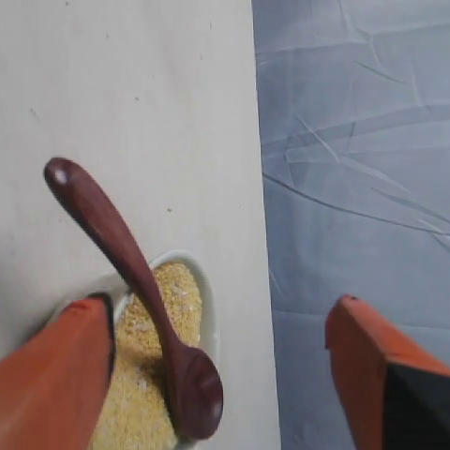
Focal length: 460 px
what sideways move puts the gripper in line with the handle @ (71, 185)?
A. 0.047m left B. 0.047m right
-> A
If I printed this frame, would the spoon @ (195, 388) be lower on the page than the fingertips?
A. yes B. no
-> A
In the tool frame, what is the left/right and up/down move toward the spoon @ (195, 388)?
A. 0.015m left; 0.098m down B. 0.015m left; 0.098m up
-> A
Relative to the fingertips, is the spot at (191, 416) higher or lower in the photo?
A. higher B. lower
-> B
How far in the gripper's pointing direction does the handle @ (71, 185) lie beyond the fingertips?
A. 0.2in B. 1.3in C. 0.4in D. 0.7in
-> B
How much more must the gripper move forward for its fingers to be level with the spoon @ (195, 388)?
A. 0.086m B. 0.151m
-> A
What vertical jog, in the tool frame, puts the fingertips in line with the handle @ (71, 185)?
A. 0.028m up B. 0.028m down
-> A
